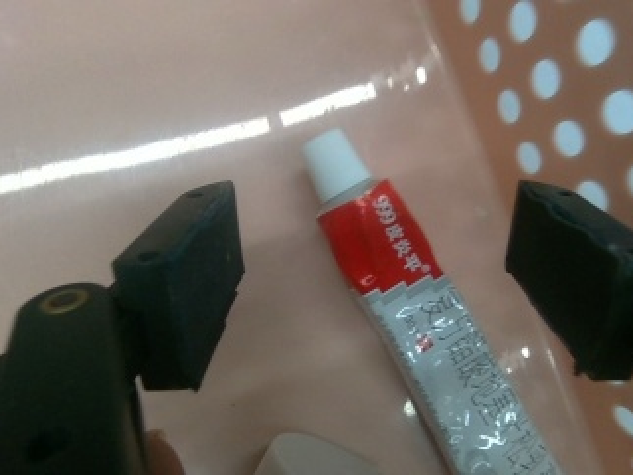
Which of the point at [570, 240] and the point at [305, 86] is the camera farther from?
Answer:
the point at [305, 86]
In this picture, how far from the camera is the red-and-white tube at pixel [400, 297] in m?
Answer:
about 0.109 meters
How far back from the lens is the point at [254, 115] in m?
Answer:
about 0.126 meters
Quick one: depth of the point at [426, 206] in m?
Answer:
about 0.128 meters
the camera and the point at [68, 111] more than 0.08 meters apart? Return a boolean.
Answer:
true
